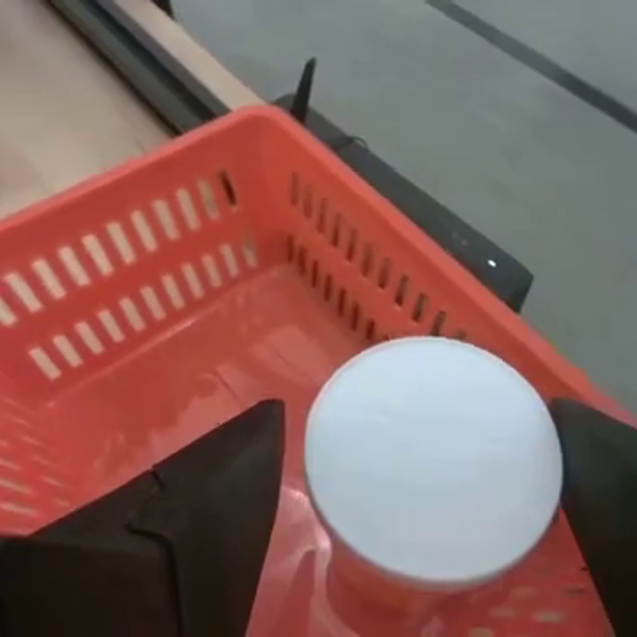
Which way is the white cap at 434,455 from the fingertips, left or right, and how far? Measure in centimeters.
right: 0.1
